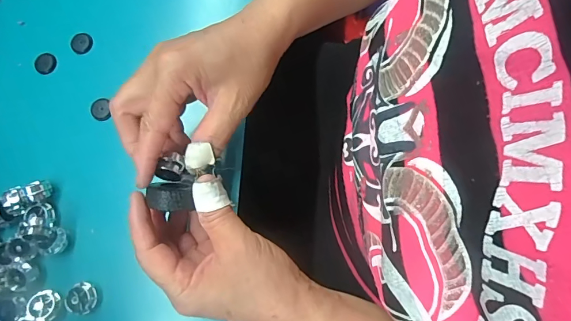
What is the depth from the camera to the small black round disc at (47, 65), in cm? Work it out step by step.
Edge pixels: (33, 63), (57, 63)
Physical size across the line of sight ≈ 2.3 cm
Size in pixels = 57 - 33 = 24 px
Focal length ≈ 380 px
Distance from the camera = focal length * physical size / size in pixels = 380 * 2.3 / 24 = 36.4 cm
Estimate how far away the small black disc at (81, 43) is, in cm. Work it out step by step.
Edge pixels: (70, 43), (93, 43)
Physical size across the line of sight ≈ 2.2 cm
Size in pixels = 93 - 70 = 23 px
Distance from the camera = focal length * physical size / size in pixels = 380 * 2.2 / 23 = 36.3 cm
